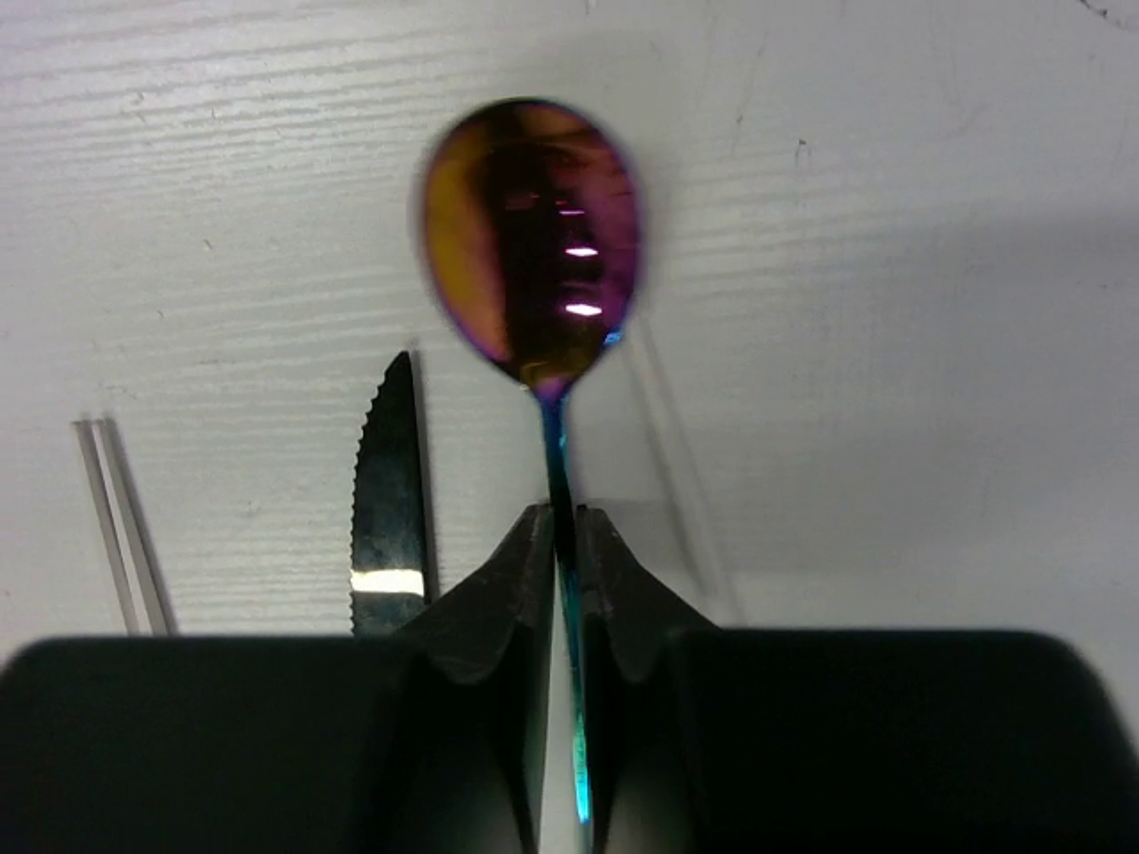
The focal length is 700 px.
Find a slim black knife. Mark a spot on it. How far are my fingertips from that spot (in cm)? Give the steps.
Where the fingertips would meet: at (563, 522), depth ≈ 14.9 cm
Slim black knife: at (394, 561), depth ≈ 15.2 cm
Forward = object depth - fingertip depth = 15.2 - 14.9 = 0.3 cm
Right of the fingertips ≈ -3.7 cm
Down from the fingertips ≈ 0.9 cm
Distance = √(forward² + right² + down²) = √(0.3² + (-3.7)² + 0.9²) = 3.8 cm
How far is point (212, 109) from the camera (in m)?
0.13
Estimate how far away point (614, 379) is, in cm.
14.1
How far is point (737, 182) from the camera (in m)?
0.13
